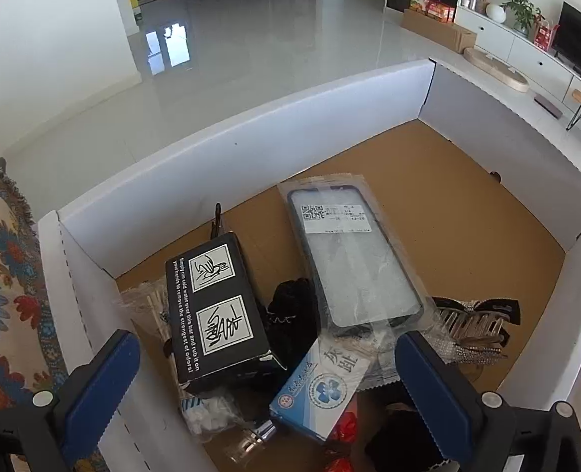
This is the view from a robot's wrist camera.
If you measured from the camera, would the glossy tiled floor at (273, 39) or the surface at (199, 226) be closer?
surface at (199, 226)
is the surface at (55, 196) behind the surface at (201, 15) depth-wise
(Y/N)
N
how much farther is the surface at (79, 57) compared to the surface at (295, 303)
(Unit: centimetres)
90.6
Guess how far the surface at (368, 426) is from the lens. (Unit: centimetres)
18.9
